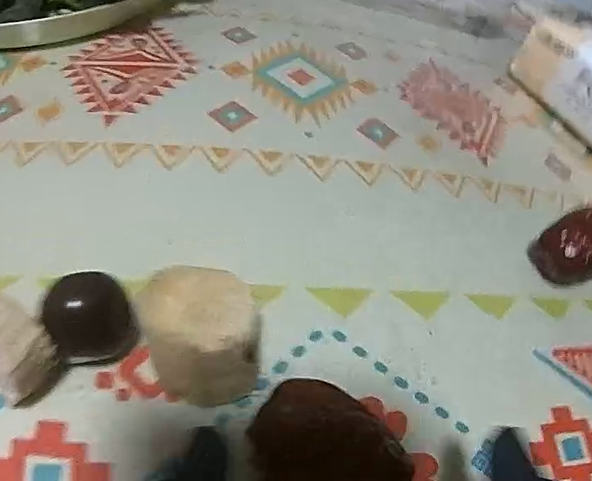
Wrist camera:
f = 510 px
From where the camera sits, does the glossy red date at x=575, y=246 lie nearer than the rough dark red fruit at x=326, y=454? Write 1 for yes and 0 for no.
0
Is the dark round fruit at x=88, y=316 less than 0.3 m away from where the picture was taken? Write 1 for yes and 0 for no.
1
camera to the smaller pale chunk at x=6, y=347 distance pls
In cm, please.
11.0
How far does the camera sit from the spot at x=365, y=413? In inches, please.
4.8
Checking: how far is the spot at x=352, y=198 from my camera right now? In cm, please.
20.6
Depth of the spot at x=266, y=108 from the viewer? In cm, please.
23.9
